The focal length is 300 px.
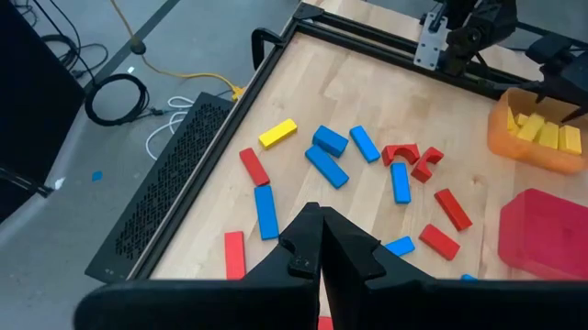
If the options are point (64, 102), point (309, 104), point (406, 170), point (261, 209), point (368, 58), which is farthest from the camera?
point (64, 102)

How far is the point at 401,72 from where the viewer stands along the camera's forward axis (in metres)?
0.681

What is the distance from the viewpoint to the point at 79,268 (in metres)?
1.229

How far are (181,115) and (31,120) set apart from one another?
2.017 ft

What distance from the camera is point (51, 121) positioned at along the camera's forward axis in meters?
1.356

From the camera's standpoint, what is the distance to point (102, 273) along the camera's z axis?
0.703 m

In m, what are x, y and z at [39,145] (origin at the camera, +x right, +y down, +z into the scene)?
(-1.140, -0.101, 1.303)

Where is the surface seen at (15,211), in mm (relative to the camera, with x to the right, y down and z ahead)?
(-1230, 190, 1289)

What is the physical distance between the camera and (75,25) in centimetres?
183.4

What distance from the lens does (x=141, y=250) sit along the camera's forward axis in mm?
731

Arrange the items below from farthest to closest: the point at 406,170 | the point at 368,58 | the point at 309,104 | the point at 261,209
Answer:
the point at 368,58, the point at 309,104, the point at 406,170, the point at 261,209

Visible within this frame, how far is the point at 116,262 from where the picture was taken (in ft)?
2.348

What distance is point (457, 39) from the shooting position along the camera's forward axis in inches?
23.27

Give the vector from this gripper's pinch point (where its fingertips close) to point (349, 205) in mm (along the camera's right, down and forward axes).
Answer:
(85, 48, 422)

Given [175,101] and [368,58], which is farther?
[175,101]

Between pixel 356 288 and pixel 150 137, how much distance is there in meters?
1.645

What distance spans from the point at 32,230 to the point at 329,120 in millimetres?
1439

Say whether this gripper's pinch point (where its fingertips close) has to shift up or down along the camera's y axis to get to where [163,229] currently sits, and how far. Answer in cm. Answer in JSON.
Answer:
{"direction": "down", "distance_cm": 8.0}

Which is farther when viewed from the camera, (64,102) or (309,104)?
(64,102)

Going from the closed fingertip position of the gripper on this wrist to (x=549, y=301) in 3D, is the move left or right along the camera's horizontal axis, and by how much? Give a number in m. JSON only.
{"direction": "right", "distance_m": 0.020}

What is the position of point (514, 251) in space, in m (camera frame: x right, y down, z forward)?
(0.351, 0.134, 0.472)

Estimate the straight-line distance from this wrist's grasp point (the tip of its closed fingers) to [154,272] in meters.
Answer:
0.444

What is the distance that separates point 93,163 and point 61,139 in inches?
7.60

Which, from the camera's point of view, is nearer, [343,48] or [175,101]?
[343,48]

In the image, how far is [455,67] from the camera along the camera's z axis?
0.640 metres

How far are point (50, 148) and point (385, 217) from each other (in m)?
1.557

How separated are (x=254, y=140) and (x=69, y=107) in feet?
4.556
